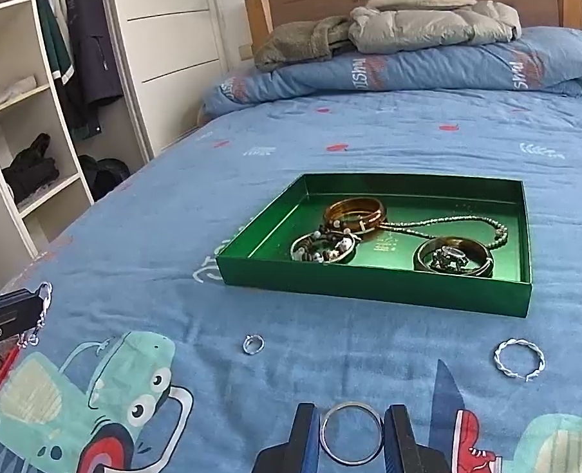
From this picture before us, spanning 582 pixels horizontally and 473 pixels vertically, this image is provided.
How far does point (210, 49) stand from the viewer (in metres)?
1.93

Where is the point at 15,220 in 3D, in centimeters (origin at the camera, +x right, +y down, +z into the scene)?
(-85.8, -9.6, 101.7)

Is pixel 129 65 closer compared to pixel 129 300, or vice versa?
pixel 129 300

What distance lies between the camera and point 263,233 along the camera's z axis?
18.87 inches

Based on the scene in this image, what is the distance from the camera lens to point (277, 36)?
1424 millimetres

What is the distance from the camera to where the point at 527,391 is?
218 mm

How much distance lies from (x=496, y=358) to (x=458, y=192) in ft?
0.89

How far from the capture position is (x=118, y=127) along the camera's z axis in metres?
1.61

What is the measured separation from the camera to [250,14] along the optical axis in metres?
1.81

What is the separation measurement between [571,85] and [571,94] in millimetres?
33

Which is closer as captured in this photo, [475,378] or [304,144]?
[475,378]

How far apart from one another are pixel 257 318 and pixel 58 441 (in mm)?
232

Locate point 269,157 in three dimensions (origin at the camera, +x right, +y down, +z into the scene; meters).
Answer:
(-0.045, -0.157, 0.783)

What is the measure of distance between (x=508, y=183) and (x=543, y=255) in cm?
12.3

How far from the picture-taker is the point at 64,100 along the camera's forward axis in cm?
128.4

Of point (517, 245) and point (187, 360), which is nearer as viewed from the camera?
point (187, 360)

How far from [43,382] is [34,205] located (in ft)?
3.45

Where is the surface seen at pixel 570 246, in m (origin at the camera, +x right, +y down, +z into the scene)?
(0.293, -0.002, 0.346)

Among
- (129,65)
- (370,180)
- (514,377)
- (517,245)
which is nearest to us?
(514,377)

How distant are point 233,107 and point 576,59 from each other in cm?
126.2

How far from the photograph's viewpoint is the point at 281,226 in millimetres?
503

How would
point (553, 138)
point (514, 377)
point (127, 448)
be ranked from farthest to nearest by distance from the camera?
point (553, 138) > point (127, 448) > point (514, 377)

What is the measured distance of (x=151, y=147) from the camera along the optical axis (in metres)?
1.62
